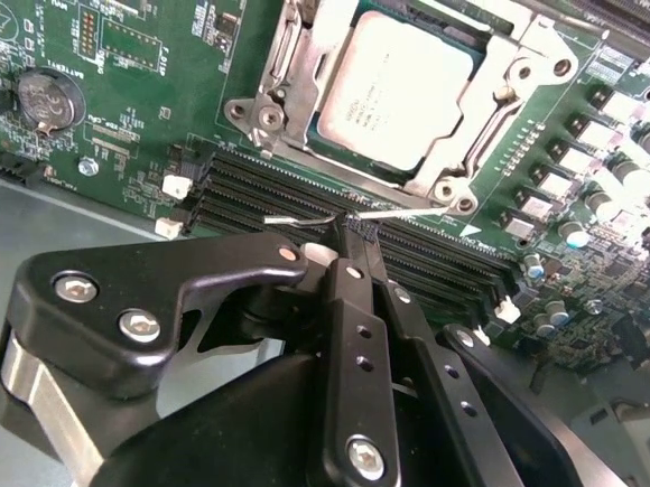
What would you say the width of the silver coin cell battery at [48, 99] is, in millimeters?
23 millimeters
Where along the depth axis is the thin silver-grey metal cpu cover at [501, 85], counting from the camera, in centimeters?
14.3 centimeters
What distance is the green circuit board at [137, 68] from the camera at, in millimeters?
155 millimeters
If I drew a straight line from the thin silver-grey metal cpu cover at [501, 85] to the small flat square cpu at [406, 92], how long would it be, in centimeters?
3.1 centimeters
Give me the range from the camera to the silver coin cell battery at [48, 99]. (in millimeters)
159 millimeters
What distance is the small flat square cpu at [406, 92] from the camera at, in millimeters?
143 millimeters
